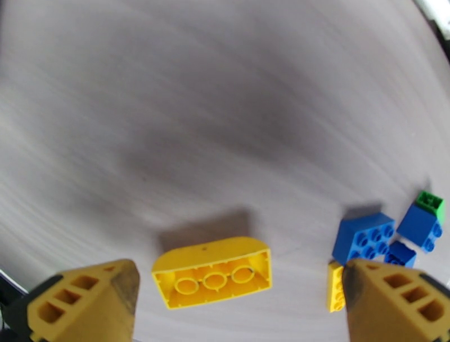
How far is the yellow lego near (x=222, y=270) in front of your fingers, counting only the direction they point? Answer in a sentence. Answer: Along the gripper's pointing direction, the yellow lego near (x=222, y=270) lies ahead of the fingertips by 0.021 meters.
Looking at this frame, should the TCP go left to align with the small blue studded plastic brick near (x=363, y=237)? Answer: nope
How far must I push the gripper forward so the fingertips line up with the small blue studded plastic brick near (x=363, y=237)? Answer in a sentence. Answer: The approach-axis offset between the TCP and the small blue studded plastic brick near (x=363, y=237) is 0.042 meters.
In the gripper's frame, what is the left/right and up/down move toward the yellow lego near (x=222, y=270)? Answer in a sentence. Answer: In gripper coordinates, pointing the fingers straight at the yellow lego near (x=222, y=270) calls for a shift of 0.010 meters to the left and 0.021 meters down.
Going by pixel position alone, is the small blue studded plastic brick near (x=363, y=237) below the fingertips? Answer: Nope.
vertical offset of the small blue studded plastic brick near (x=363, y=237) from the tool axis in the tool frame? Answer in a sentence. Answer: The up/down offset of the small blue studded plastic brick near (x=363, y=237) from the tool axis, in the gripper frame, is 0.026 meters down.
